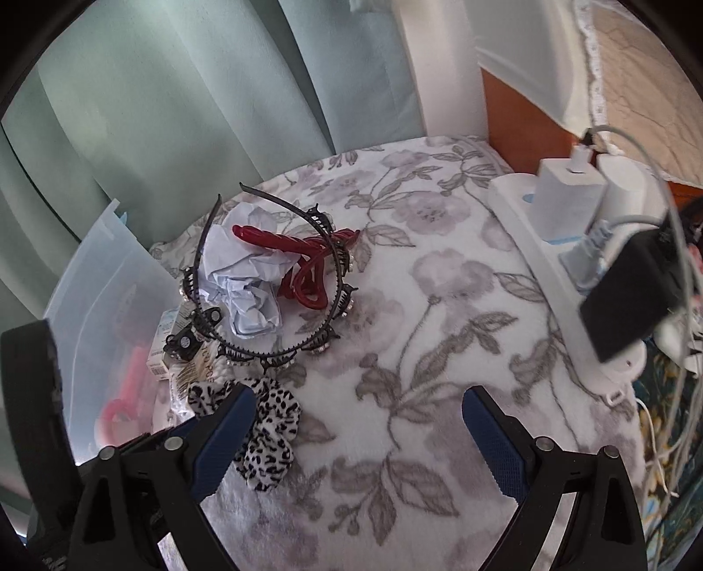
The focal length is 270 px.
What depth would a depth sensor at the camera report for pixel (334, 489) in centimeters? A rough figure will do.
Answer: 14
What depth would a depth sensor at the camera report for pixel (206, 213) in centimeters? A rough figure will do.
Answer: 41
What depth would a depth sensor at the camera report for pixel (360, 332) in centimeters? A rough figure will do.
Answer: 19
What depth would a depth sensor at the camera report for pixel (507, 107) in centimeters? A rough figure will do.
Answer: 20
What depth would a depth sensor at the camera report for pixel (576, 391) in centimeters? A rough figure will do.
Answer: 12
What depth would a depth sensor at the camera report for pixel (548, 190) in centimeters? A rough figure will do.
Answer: 13
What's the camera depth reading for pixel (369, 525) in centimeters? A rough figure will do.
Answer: 12
